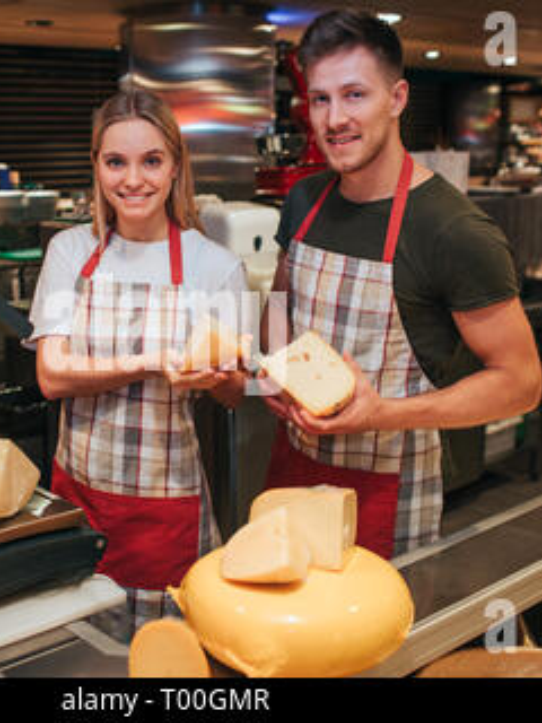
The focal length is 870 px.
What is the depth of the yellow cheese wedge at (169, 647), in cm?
104.2
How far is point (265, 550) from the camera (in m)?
1.074
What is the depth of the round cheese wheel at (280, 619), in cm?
104.7
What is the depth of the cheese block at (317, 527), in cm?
116.6
